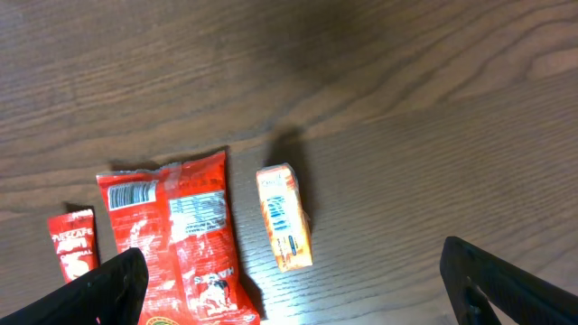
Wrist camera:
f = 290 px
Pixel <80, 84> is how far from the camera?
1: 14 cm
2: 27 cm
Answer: 2: 27 cm
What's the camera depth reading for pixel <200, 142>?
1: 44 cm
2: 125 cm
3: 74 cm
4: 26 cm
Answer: 4: 26 cm
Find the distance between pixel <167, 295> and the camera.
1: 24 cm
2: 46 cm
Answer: 1: 24 cm
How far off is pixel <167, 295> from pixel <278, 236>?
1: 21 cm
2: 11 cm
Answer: 2: 11 cm
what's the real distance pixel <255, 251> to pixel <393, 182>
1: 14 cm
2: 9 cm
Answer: 1: 14 cm
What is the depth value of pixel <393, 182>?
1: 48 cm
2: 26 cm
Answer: 2: 26 cm
